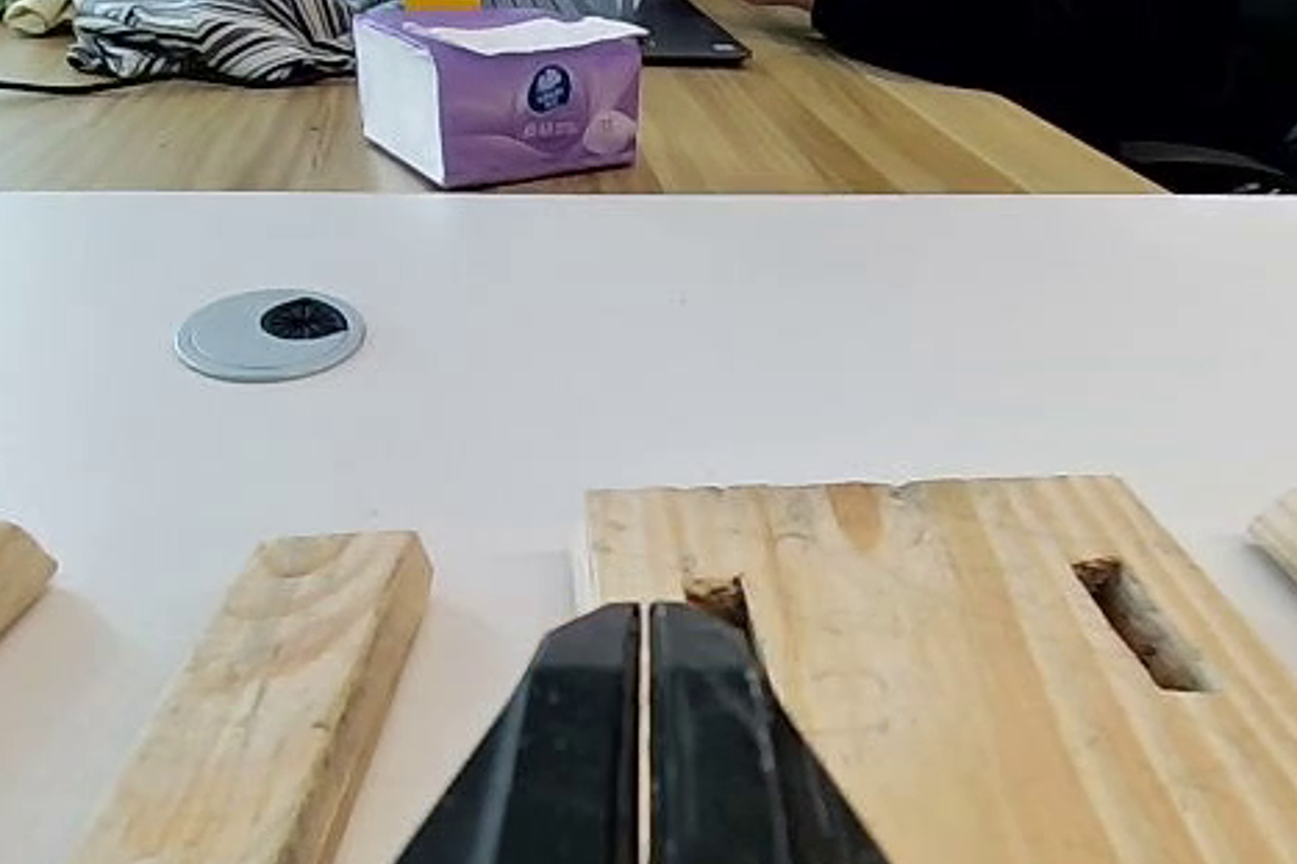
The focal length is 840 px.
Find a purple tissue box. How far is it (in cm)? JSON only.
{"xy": [504, 93], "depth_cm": 42.6}
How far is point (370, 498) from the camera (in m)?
0.231
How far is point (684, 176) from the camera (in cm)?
48.3
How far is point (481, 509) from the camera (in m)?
0.230
